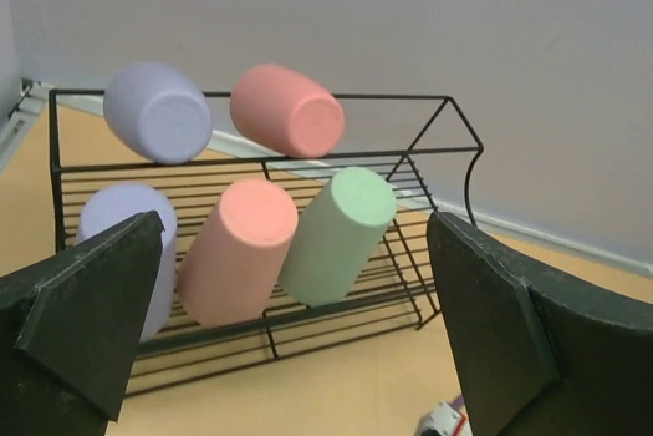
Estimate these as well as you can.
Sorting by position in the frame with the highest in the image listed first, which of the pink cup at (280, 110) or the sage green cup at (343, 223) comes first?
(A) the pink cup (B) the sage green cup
A
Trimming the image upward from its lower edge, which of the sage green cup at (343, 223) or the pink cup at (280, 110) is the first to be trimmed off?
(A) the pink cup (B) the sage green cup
B
